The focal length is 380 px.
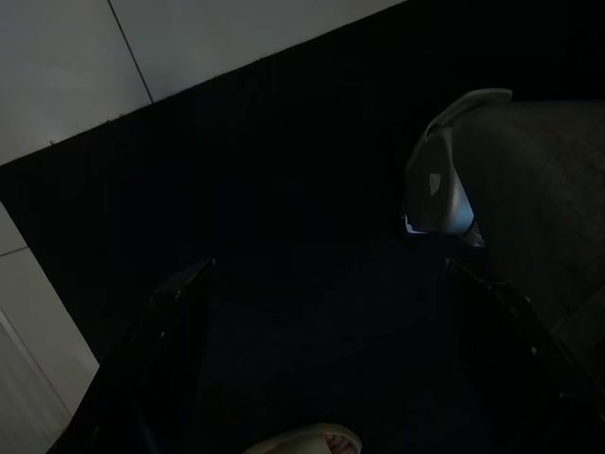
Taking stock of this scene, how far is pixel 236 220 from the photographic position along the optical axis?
0.41 meters

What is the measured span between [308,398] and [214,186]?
0.29 m

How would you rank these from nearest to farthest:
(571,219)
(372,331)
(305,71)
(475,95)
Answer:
1. (571,219)
2. (475,95)
3. (305,71)
4. (372,331)

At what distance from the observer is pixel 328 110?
0.37m

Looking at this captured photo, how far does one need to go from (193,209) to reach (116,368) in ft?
1.16

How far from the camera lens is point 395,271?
42.6cm

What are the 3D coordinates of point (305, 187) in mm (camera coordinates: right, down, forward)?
(3, -43, 397)

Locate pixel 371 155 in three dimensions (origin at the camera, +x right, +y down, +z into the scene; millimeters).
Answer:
(71, -75, 385)

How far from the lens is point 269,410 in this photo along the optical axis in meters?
0.49

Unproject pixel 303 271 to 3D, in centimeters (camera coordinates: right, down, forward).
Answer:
(0.2, 4.8, 42.9)

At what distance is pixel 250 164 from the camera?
38.9cm

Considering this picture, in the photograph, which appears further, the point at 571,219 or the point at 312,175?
the point at 312,175

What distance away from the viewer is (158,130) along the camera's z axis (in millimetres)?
376

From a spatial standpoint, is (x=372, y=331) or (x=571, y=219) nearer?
(x=571, y=219)

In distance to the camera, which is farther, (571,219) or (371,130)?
(371,130)

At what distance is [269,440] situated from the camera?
19.43 inches

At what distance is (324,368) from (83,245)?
1.029 ft

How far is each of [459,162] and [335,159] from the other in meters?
0.19

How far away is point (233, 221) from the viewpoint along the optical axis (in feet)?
1.35

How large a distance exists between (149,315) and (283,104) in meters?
0.33

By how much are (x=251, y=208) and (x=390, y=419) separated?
0.33 meters

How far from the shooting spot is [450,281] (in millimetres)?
104

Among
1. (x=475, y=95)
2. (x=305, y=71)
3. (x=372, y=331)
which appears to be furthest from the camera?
(x=372, y=331)
